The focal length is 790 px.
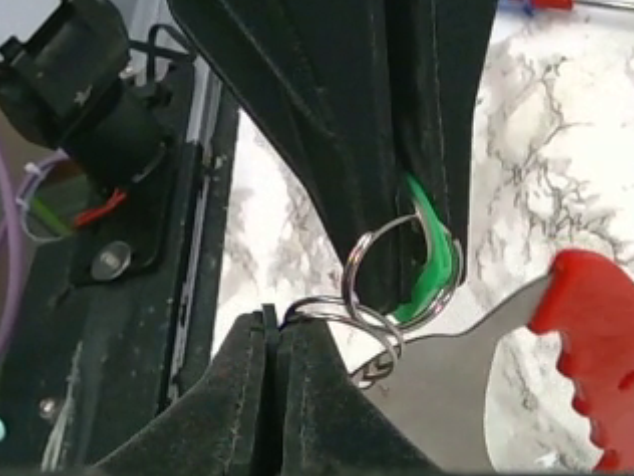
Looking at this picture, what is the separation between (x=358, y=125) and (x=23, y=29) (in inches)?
14.57

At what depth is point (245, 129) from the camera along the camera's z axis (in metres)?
0.549

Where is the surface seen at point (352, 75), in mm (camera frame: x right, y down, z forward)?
(5, -24, 117)

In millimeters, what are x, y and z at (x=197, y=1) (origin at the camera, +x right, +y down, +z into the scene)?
(-23, -47, 154)

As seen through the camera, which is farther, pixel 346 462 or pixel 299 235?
pixel 299 235

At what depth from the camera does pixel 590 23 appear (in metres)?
0.466

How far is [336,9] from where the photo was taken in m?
0.110

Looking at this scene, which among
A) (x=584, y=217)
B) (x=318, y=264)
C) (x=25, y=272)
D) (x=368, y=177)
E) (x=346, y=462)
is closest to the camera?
(x=346, y=462)

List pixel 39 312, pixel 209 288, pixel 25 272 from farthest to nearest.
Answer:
pixel 25 272 → pixel 39 312 → pixel 209 288

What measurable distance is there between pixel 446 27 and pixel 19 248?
1.659 feet

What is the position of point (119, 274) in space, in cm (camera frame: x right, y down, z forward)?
(-12.7, 2.3, 50.8)

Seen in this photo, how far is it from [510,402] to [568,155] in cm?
14.2

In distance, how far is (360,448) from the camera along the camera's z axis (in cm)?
8.3

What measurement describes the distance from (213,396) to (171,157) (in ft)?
1.540

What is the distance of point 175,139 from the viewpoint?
0.564m

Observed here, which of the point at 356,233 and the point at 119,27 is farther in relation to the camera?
the point at 119,27

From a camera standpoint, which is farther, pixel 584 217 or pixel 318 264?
pixel 318 264

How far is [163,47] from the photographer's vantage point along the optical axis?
0.649m

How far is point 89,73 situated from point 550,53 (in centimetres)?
27.7

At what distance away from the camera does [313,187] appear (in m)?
0.154

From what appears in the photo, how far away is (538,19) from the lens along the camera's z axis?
486mm

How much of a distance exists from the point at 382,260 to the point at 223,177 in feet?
1.320

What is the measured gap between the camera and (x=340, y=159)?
126 millimetres
